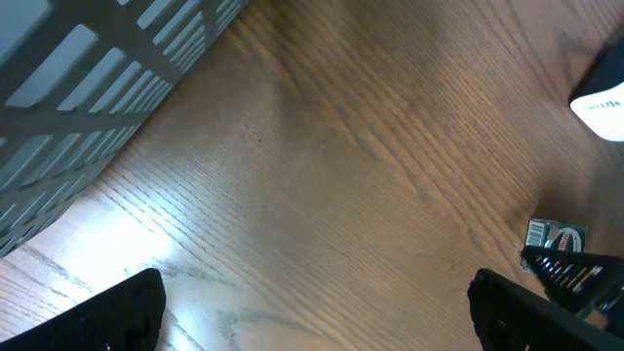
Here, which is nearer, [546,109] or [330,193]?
[330,193]

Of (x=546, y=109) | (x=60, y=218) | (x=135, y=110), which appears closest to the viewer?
(x=135, y=110)

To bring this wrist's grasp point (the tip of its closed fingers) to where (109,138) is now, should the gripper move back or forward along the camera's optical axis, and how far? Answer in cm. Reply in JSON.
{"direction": "forward", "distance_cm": 11.0}

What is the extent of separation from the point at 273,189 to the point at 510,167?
0.911ft

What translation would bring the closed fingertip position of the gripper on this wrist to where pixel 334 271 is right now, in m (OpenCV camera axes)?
(0.023, 0.066, 0.238)

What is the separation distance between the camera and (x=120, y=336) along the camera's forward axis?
0.08 m

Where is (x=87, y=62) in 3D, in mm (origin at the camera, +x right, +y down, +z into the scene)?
(-78, -39, 108)

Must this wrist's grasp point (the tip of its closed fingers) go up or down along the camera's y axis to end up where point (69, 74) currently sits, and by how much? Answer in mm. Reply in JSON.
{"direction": "up", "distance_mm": 67}

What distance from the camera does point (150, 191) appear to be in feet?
0.92

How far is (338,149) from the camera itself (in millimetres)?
317

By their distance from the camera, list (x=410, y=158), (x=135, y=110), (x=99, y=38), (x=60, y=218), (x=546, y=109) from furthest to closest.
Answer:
(x=546, y=109) > (x=410, y=158) > (x=60, y=218) > (x=135, y=110) > (x=99, y=38)

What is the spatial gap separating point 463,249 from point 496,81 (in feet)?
0.64

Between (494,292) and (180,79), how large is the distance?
0.28 m

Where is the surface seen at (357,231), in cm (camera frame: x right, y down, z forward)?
(4.5, 5.8, 33.3)

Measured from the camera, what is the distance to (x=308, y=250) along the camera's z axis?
0.32 m

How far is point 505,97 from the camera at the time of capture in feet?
1.17

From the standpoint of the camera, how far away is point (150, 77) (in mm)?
184

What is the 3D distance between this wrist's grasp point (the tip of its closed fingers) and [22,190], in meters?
0.14

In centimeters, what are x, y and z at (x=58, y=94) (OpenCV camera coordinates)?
(-8.7, -2.8, 10.7)

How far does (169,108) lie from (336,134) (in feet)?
0.51

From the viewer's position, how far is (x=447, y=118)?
0.34 metres

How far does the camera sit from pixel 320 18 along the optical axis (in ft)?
0.97

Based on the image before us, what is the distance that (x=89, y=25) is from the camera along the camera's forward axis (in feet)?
0.30

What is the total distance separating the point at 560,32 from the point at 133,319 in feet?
1.57

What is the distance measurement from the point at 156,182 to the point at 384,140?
0.22 m

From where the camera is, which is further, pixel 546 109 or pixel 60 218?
pixel 546 109

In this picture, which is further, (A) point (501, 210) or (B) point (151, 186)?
(A) point (501, 210)
